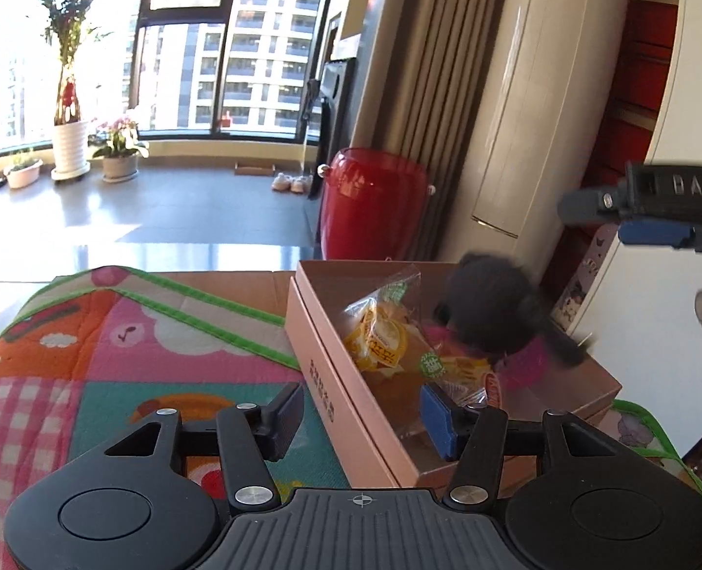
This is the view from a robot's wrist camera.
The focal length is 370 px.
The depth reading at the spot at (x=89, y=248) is 1310 millimeters.
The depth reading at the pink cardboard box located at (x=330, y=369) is 208 millimeters.
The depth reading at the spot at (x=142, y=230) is 1513 millimeters.
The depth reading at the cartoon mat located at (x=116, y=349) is 246 millimeters.
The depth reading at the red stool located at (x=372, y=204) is 850 millimeters.
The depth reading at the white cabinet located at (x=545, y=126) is 716 millimeters.
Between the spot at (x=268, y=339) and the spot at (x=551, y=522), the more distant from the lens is the spot at (x=268, y=339).
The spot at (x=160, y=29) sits 1847 millimeters from the camera.
